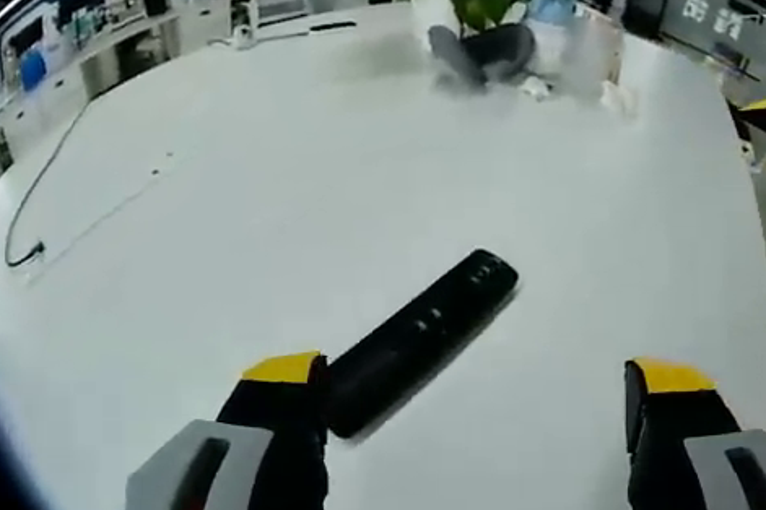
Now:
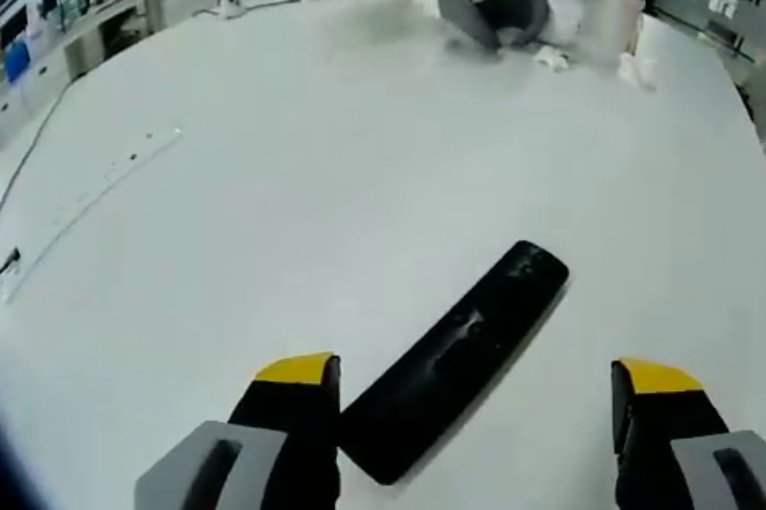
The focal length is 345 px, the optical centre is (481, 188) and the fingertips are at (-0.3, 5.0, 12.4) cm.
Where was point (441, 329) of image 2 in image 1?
[401, 319]
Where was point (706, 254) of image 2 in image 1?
[668, 265]
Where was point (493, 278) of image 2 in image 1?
[449, 280]
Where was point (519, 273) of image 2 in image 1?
[474, 278]
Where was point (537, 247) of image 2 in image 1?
[492, 255]
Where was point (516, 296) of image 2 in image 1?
[468, 297]
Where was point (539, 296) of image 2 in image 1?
[489, 297]
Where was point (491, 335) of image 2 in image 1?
[443, 326]
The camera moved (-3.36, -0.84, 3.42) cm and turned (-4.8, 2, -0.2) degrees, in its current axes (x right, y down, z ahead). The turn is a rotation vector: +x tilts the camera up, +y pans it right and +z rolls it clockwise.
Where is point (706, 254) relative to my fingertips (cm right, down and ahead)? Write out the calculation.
Match in image 1: (668, 265)
Lens distortion: too large to triangulate
Depth by eye ≈ 23.4 cm
Right of the camera ≈ 18.4 cm
Down from the camera ≈ 5.3 cm
Offset = (right, down, depth) − fingertips = (18.4, 5.3, 23.4) − (-0.3, 5.0, 12.4) = (18.7, 0.3, 11.0) cm
Between the fingers? no
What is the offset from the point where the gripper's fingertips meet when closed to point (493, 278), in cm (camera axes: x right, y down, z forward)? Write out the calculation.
Match in image 1: (449, 280)
Lens distortion: small
Without the rotation = (449, 280) rotated by (4.8, -2, 0.2) degrees = (437, 250)
Disparity in x = 437 − 493 = -56 px
Pixels from centre = 437 − 481 = -44 px
Depth = (focal length × move right − pixels from centre × move ahead) ÷ disparity = (345 × (-3.36) − (-44) × 3.42) ÷ (-56) = (-1159.2 − (-150.48)) ÷ (-56) = -1008.72 ÷ (-56) = 18.0 cm
Right of the camera = (x − centre x) × depth ÷ focal length = (493 − 481) × 18.0 ÷ 345 = 0.6 cm
Down from the camera = (y − centre y) × depth ÷ focal length = (278 − 188) × 18.0 ÷ 345 = 4.7 cm
Offset = (right, down, depth) − fingertips = (0.6, 4.7, 18.0) − (-0.3, 5.0, 12.4) = (0.9, -0.3, 5.6) cm
Between the fingers? no
